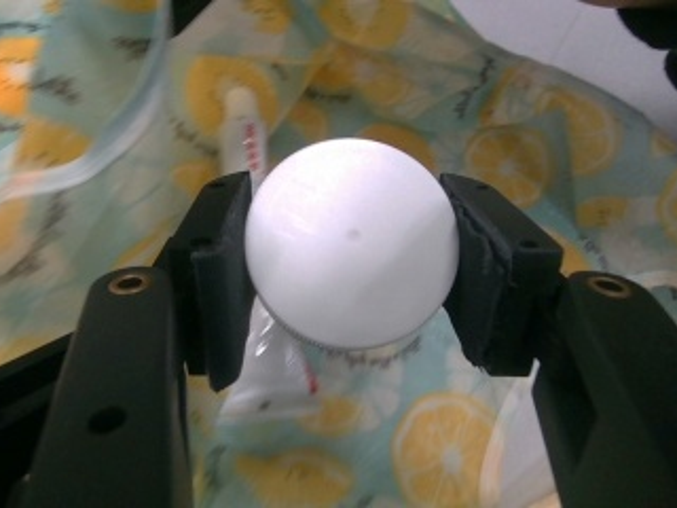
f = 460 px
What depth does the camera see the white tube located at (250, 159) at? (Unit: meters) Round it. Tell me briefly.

Looks like 0.18 metres.

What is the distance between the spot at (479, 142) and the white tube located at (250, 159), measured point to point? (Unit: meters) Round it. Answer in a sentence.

It's about 0.14 metres.

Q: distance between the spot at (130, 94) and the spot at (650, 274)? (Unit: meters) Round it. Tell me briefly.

Roughly 0.25 metres.

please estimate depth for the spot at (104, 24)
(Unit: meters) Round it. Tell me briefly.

0.12 metres, roughly.

